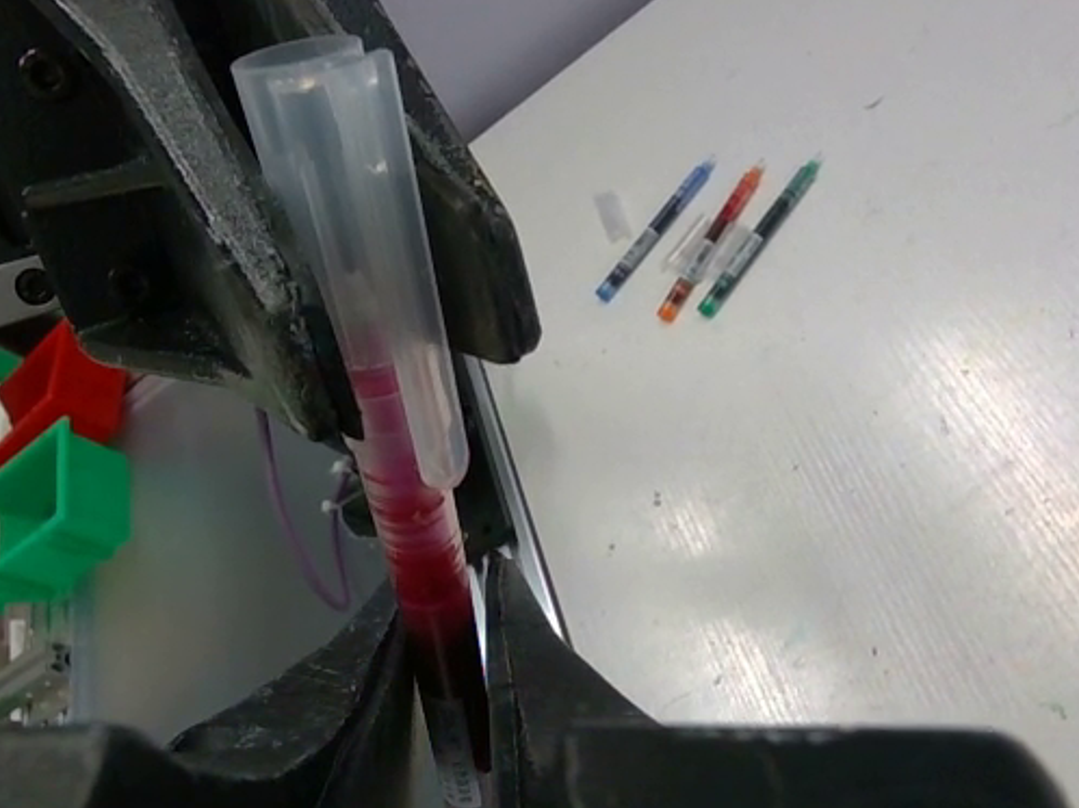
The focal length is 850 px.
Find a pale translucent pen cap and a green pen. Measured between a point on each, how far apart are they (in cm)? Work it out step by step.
Pale translucent pen cap: pixel (321, 102), depth ≈ 6.9 cm
Green pen: pixel (802, 180), depth ≈ 53.4 cm
Gap in the image plane ≈ 26.1 cm
Depth gap = 53.4 - 6.9 = 46.5 cm
Straight-line distance = √(gap in the image plane² + depth gap²) = √(26.1² + 46.5²) = 53.3 cm
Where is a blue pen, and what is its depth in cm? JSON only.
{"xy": [700, 174], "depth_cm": 58.2}
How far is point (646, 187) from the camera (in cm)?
60.8
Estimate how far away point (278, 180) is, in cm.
7.2
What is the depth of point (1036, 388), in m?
0.419
